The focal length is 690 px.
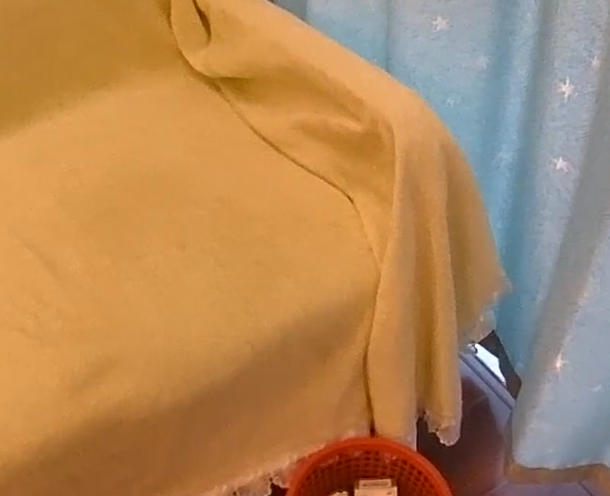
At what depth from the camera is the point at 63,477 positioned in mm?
695

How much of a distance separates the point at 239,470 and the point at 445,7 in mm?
682

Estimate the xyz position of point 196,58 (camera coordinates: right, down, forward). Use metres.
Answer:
(-0.178, -0.324, 1.112)

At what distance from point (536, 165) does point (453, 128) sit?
0.133 m

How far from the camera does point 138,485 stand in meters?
0.770

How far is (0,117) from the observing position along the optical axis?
39.61 inches

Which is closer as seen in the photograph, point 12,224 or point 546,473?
point 12,224

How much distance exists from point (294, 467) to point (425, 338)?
261mm

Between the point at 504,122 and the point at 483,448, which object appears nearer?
the point at 504,122

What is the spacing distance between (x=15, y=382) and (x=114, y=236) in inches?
9.20

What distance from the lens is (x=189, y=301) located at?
2.500 ft

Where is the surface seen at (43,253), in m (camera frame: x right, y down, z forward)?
(-0.330, -0.003, 0.824)

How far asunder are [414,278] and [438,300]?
54 millimetres

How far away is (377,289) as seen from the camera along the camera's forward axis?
846mm

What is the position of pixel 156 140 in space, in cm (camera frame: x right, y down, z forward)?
(-21.7, -16.5, 98.5)

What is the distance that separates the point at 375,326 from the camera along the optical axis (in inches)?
34.11

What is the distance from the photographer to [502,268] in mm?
1071

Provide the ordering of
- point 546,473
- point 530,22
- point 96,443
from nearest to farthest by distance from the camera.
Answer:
point 96,443 → point 530,22 → point 546,473

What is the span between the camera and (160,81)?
111.0 cm

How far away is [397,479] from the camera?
958 millimetres

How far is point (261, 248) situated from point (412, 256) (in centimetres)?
18.4

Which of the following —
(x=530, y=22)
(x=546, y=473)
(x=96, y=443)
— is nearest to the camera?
(x=96, y=443)

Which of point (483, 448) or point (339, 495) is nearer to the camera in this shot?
point (339, 495)
